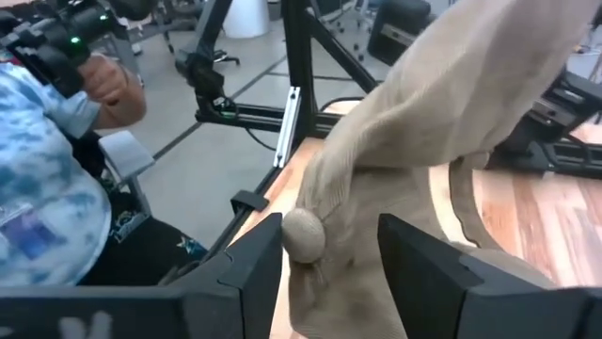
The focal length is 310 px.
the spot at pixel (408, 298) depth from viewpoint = 8.2 centimeters
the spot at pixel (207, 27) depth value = 63.4 centimeters
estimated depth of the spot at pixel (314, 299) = 11.1 centimeters
